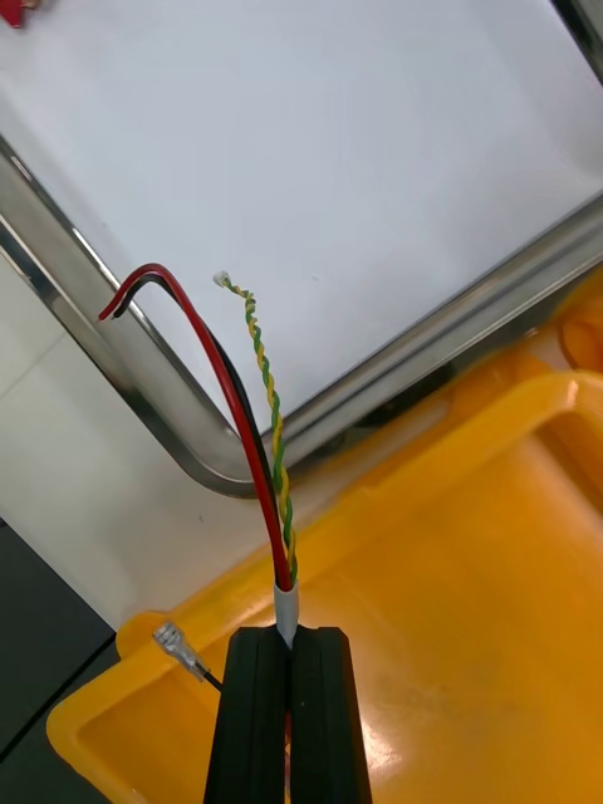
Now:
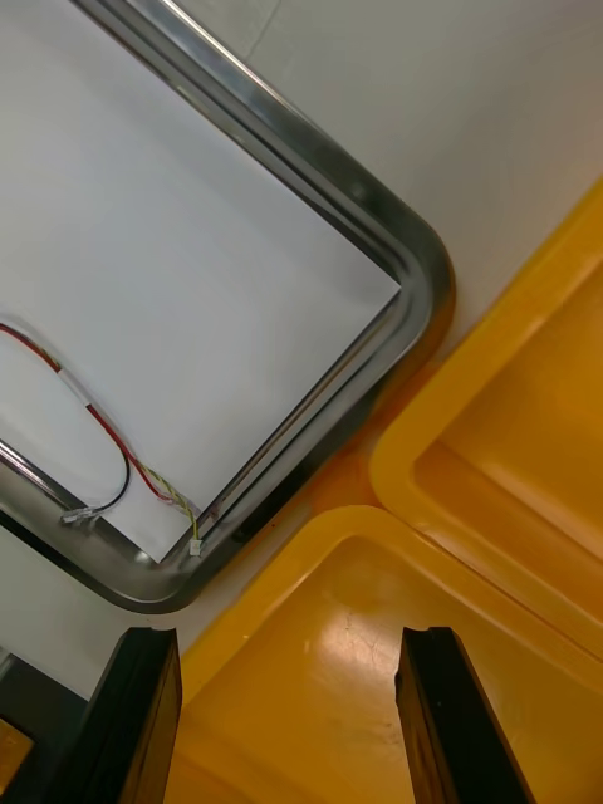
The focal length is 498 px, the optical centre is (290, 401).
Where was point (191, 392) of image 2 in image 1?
[356, 242]
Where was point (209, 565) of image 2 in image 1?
[326, 447]
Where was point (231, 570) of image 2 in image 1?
[326, 471]
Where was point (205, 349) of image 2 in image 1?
[390, 194]
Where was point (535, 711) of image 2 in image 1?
out of view
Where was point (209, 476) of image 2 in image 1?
[342, 349]
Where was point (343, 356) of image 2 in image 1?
[546, 236]
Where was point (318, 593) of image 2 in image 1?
[418, 516]
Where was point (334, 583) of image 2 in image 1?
[440, 507]
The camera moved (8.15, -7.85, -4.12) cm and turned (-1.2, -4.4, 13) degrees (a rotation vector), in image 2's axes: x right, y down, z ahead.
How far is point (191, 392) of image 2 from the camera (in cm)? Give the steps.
Match in image 1: (356, 242)
Lens distortion: small
Corrected for the turn = (356, 242) rotated by (1.2, 4.4, -13) degrees = (356, 213)
Disparity in y = 213 − 392 = -179 px
Pixels from centre = 213 − 401 = -188 px
Depth = (focal length × move down − pixels from centre × move ahead) ÷ disparity = (498 × (-7.85) − (-188) × (-4.12)) ÷ (-179) = (-3909.3 − 774.56) ÷ (-179) = -4683.86 ÷ (-179) = 26.2 cm
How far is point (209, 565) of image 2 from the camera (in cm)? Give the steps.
Match in image 1: (326, 447)
Lens distortion: small
Corrected for the turn = (326, 447) rotated by (1.2, 4.4, -13) degrees = (373, 423)
Disparity in x = 373 − 209 = 164 px
Pixels from centre = 373 − 290 = 83 px
Depth = (focal length × move right − pixels from centre × move ahead) ÷ disparity = (498 × 8.15 − 83 × (-4.12)) ÷ 164 = (4058.7 − (-341.96)) ÷ 164 = 4400.66 ÷ 164 = 26.8 cm
